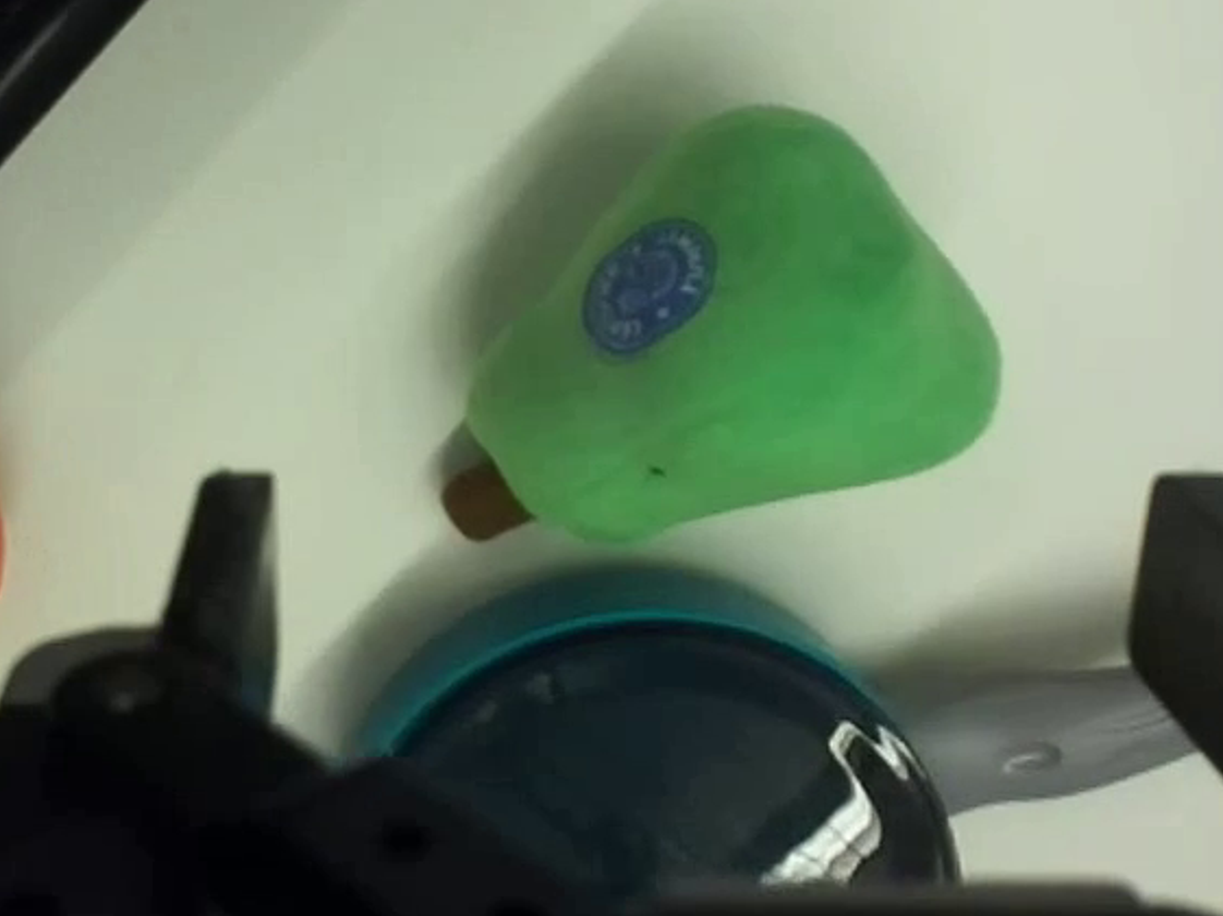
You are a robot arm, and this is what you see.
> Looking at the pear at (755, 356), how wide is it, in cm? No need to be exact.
8 cm
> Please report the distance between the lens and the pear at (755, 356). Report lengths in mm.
235 mm
